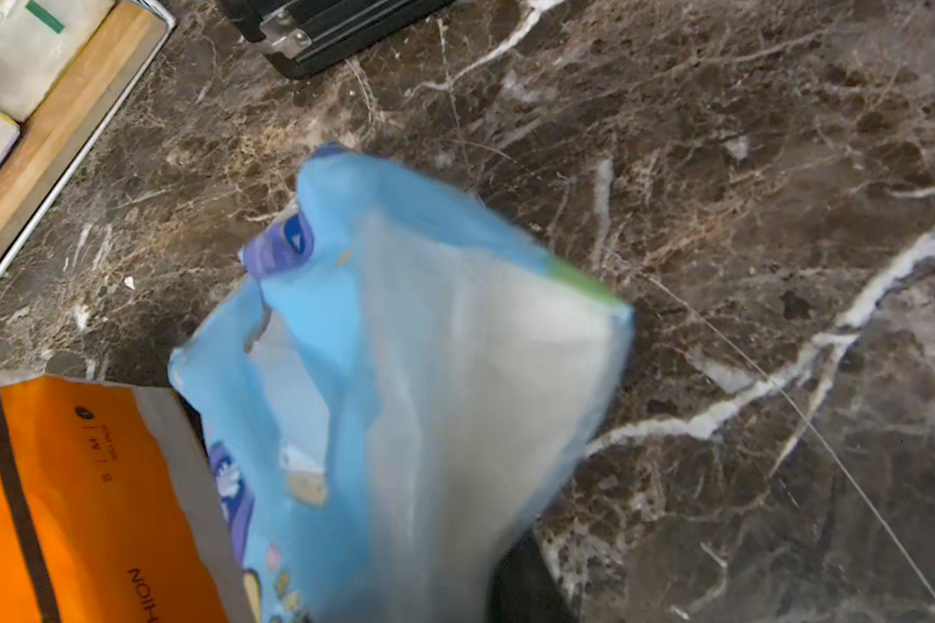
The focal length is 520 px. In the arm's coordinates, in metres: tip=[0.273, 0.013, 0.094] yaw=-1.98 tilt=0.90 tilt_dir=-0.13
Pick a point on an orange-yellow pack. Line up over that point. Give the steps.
Orange-yellow pack: pixel (47, 572)
Spot straight below the gripper: (518, 515)
Gap right in the image ~ -0.114 m
Gap up in the image ~ -0.012 m
Image right, in the arm's axes = (cos(yaw), sin(yaw)) = (cos(-1.98), sin(-1.98)) = (-0.398, -0.917)
Image up, in the arm's axes = (-sin(yaw), cos(yaw)) = (0.917, -0.398)
Move = gap right * image right + gap up * image up = -0.114 * (-0.398, -0.917) + (-0.012) * (0.917, -0.398) = (0.034, 0.109) m
New position = tip + move = (0.273, 0.013) + (0.034, 0.109) = (0.307, 0.122) m
Length of the move = sqrt(0.034**2 + 0.109**2) = 0.114 m
Lined up before the move (within 0.02 m)? 0.114 >= 0.02, so no
